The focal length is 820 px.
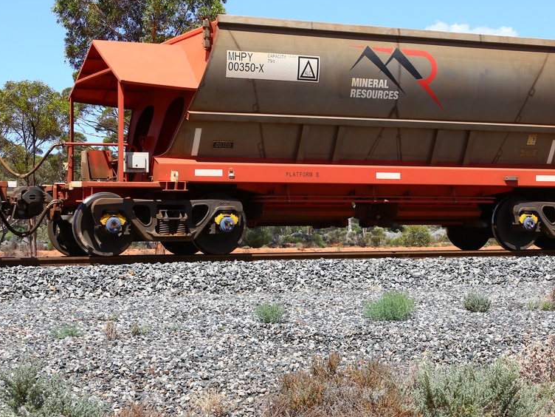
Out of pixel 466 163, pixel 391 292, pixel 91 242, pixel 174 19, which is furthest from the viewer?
pixel 174 19

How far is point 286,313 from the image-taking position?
28.4ft

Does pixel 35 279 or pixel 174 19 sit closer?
pixel 35 279

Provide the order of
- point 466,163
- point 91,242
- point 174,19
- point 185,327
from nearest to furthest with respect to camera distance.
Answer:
1. point 185,327
2. point 91,242
3. point 466,163
4. point 174,19

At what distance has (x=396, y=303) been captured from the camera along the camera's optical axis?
339 inches

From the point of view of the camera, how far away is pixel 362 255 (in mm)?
13942

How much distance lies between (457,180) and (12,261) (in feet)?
24.5

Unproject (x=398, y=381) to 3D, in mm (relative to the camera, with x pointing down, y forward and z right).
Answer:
(1346, 6389, 941)

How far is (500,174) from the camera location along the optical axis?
14560mm

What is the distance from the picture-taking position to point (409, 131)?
14.1 meters

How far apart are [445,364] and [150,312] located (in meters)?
3.25

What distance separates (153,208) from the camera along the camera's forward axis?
12502mm

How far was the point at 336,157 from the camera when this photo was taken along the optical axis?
13801 millimetres

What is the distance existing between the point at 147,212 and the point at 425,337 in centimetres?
623

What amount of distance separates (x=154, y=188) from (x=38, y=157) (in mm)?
16554

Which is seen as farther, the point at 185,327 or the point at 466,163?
the point at 466,163

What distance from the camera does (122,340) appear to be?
732cm

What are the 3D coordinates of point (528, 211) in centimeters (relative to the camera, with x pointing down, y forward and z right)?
(6, 1472, 456)

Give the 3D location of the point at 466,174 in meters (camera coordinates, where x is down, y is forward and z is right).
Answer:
(-0.59, 14.32, 3.33)

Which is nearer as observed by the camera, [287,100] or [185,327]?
[185,327]

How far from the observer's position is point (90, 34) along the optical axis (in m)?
25.0

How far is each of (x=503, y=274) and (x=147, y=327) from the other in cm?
595

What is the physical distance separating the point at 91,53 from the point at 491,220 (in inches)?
304
